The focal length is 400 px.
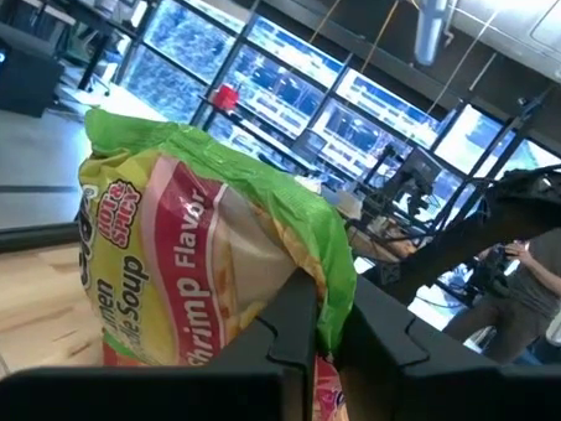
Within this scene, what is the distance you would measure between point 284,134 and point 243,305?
4269 mm

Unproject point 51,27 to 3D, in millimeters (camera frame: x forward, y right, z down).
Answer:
(3810, -2158, -1720)

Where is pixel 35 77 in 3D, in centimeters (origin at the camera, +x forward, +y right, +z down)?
(344.8, -209.0, -113.4)

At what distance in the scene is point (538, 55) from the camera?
3.222 m

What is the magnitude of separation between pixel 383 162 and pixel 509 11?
4.902 ft

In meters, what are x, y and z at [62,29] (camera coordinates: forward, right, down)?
(3.875, -2.088, -1.738)

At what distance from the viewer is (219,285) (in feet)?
0.349

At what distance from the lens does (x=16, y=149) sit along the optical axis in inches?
113.85

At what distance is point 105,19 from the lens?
433.0cm

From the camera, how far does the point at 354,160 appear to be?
4013 mm

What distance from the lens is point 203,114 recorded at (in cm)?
459.4

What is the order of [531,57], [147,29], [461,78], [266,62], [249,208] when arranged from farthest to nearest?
[147,29]
[266,62]
[461,78]
[531,57]
[249,208]

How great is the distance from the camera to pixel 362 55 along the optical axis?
388.6 centimetres

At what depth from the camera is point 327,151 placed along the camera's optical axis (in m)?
4.121

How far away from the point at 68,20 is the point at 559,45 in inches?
167.79

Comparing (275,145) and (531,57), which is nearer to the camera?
(531,57)

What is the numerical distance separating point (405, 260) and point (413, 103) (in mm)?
3520

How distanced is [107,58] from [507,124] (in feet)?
14.283

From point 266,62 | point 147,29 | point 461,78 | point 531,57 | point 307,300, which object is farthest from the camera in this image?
point 147,29

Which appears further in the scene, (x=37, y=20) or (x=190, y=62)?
(x=190, y=62)

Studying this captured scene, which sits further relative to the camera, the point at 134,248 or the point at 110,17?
the point at 110,17

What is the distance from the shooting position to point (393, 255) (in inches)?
78.16

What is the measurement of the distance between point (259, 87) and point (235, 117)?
415mm
